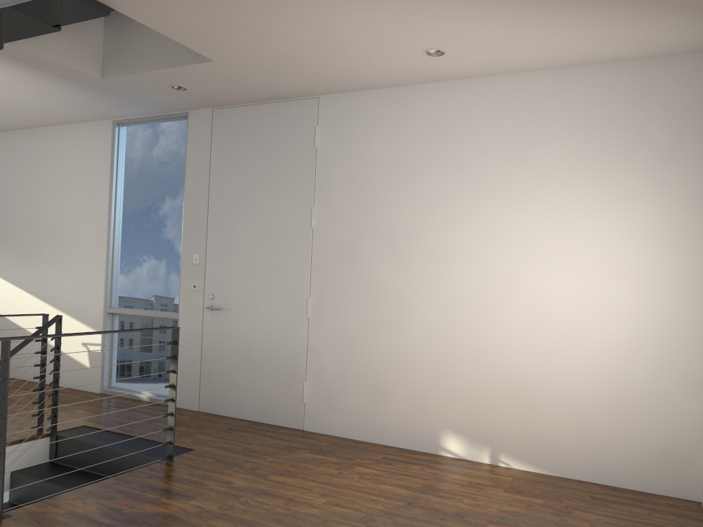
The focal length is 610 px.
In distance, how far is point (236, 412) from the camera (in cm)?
424

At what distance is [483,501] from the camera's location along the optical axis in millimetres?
2815

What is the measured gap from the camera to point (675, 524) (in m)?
2.65

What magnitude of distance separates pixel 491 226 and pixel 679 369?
1.20 m

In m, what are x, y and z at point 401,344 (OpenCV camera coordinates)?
(0.31, 0.40, 3.68)

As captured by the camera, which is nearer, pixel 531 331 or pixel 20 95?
pixel 531 331

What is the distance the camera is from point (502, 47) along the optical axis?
305 centimetres

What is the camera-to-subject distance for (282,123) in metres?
4.11

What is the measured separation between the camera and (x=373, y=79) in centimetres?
362

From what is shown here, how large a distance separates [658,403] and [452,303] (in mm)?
1170

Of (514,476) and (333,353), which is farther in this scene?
(333,353)

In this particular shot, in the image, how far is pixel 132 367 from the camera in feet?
15.9

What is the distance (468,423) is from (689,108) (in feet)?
6.58

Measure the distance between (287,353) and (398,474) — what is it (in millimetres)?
1231

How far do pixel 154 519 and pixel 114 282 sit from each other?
9.42ft

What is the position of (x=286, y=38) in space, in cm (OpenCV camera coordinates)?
(-33, -121, 306)

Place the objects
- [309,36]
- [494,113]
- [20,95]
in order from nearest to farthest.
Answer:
[309,36] < [494,113] < [20,95]

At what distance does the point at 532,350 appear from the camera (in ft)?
10.9

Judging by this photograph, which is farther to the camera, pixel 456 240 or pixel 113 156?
pixel 113 156

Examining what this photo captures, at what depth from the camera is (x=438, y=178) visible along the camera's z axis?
360 centimetres

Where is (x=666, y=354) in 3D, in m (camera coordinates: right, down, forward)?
(1.57, 0.37, 3.03)

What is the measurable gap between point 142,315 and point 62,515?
2480 millimetres

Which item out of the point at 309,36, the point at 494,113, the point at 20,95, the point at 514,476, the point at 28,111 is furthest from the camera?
the point at 28,111
